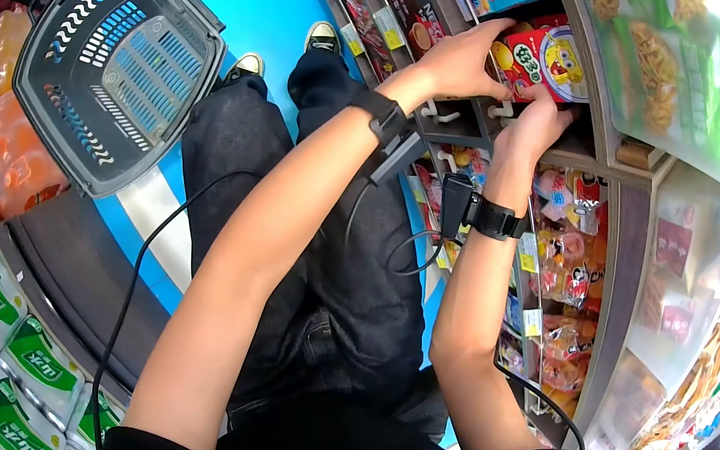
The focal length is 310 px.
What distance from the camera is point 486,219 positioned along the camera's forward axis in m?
0.30

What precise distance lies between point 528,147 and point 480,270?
0.14m

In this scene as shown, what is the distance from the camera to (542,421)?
2.347 feet

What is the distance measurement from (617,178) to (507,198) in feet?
0.40

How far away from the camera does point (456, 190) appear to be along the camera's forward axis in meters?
0.32

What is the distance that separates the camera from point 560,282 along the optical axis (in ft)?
1.48

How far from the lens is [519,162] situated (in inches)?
10.90

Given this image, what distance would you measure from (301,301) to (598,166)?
39.9cm

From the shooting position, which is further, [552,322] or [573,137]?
[552,322]

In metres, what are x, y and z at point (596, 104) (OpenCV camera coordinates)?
(0.211, -0.115, 0.200)

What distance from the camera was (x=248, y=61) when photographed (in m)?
0.69

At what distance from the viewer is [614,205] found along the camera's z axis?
233 mm

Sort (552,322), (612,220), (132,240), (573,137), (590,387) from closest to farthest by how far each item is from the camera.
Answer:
(612,220), (573,137), (590,387), (552,322), (132,240)

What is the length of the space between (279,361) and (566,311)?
0.60 meters

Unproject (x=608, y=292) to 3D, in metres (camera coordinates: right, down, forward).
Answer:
(0.314, 0.080, 0.284)

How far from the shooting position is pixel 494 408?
23.7cm

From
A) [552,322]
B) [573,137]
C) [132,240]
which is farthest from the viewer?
[132,240]

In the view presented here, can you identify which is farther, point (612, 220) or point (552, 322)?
point (552, 322)

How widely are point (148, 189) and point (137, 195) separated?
0.05 m

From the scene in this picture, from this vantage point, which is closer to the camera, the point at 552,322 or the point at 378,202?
the point at 378,202

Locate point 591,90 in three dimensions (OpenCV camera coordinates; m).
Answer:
(0.205, -0.127, 0.196)

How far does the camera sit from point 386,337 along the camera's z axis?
0.38 meters

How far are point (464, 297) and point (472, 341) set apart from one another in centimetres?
5.3
